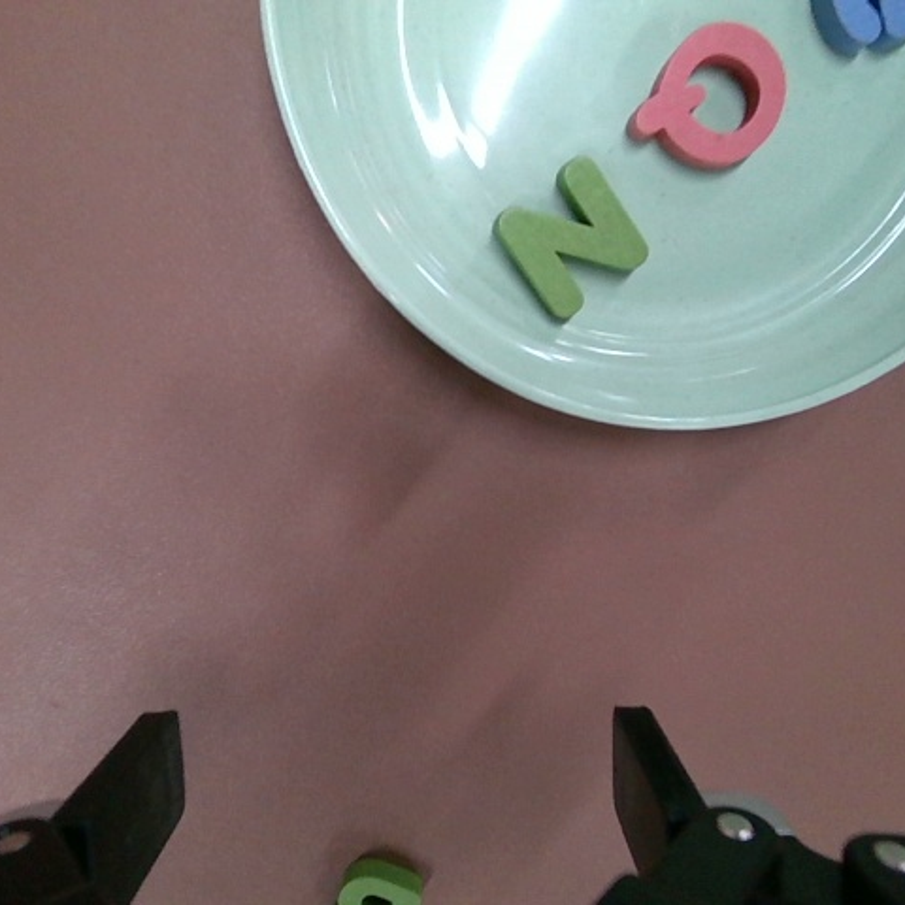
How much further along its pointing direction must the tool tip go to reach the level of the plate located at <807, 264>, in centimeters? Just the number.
4.3
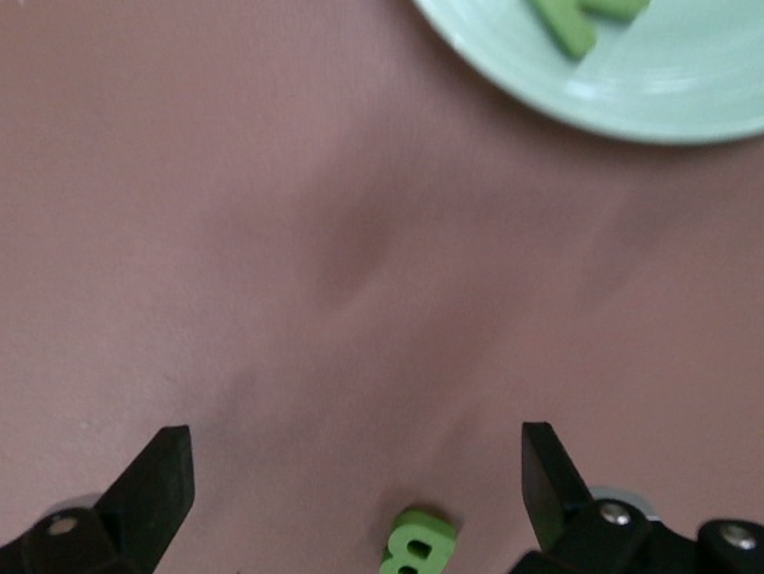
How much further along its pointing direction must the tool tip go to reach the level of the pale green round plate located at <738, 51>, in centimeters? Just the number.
2.9
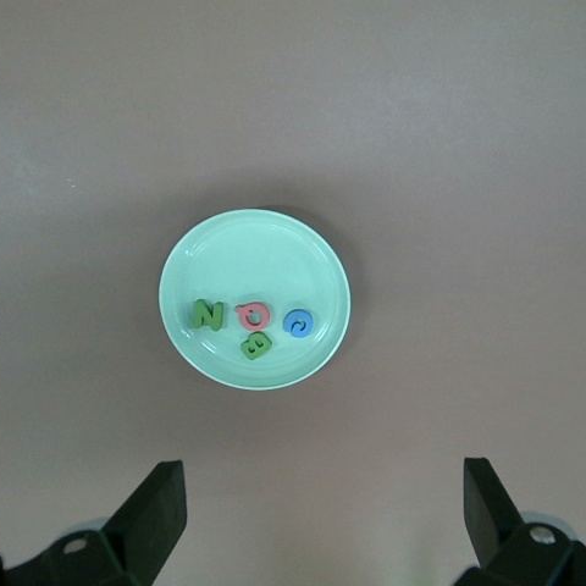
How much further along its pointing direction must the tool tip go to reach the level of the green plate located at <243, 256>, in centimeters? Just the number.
34.9
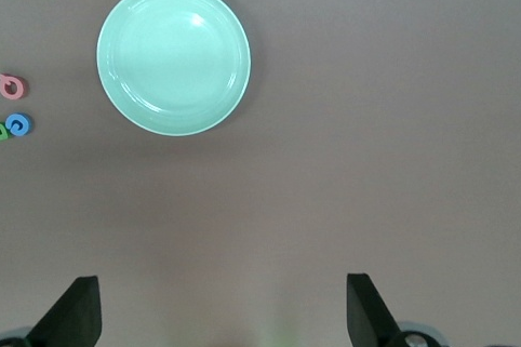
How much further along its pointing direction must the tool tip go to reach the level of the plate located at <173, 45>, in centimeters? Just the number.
41.2
